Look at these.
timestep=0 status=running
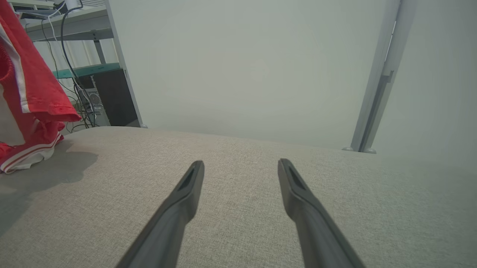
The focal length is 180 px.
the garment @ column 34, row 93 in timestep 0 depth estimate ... 0.283 meters.
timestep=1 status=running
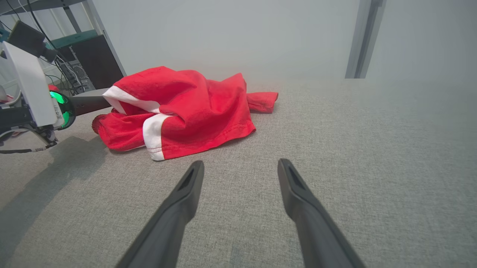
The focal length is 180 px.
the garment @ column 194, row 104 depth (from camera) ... 0.222 meters.
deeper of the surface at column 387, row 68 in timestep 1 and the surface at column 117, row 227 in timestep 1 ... The surface at column 387, row 68 in timestep 1.
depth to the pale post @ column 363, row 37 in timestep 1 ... 0.551 meters.
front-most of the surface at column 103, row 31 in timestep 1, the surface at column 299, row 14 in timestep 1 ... The surface at column 299, row 14 in timestep 1.
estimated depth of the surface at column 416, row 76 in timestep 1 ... 0.575 meters.
